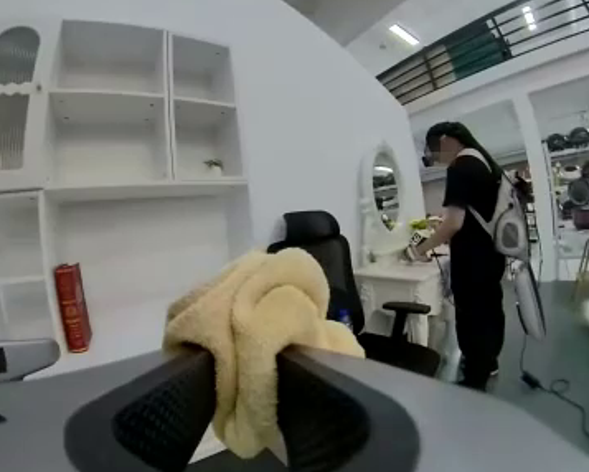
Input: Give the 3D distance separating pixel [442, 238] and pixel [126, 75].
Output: 169.5 cm
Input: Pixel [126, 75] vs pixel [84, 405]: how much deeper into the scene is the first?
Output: 74.8 cm
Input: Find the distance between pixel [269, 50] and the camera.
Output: 128.2 cm
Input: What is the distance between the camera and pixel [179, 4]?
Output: 90.3 cm
